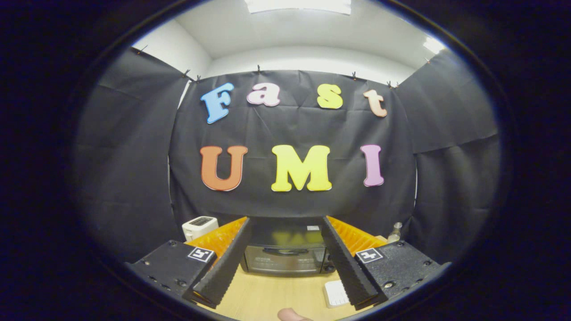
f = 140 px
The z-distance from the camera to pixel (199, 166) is 79.4 cm.
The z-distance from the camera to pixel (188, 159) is 78.5 cm.
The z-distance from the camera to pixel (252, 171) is 80.6 cm.
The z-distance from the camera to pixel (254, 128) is 85.5 cm.
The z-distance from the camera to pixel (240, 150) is 82.2 cm.
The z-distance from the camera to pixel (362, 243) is 8.1 cm.
